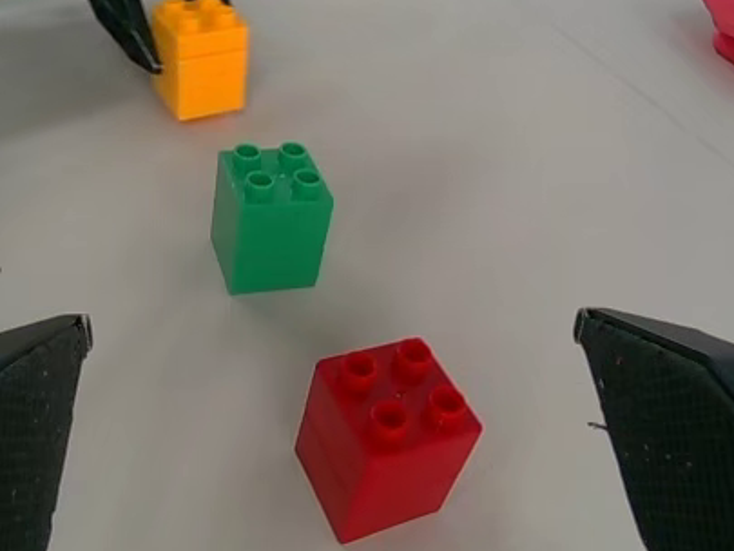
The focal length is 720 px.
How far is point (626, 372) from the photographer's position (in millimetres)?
94

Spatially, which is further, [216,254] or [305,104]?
[305,104]

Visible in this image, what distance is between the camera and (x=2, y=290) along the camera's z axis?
220 millimetres

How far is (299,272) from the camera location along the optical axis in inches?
9.59

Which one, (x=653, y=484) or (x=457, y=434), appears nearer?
(x=653, y=484)

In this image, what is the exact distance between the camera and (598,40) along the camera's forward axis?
494mm

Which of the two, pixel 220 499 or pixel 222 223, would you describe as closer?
pixel 220 499

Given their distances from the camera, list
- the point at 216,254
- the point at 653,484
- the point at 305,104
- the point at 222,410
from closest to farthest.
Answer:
the point at 653,484, the point at 222,410, the point at 216,254, the point at 305,104

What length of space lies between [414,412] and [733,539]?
0.10m

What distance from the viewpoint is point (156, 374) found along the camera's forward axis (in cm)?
20.9

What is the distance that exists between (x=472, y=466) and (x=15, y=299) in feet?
0.49

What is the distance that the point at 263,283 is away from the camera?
24.1cm

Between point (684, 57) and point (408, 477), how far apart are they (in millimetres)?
440

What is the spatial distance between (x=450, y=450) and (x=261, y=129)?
0.644ft

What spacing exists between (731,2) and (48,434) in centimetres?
56.1

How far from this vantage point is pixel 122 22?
0.972 feet

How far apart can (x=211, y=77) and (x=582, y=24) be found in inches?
12.53

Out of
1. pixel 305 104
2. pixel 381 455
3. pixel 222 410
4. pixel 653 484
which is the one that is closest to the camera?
pixel 653 484

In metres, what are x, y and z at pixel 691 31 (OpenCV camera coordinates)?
(0.241, -0.182, 0.550)

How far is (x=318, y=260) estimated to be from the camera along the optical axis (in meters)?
0.24

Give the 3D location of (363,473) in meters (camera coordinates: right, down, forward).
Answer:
(-0.001, 0.045, 0.164)

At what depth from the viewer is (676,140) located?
0.40m

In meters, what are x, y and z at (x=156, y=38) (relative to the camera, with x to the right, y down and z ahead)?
(-0.090, -0.101, 0.298)
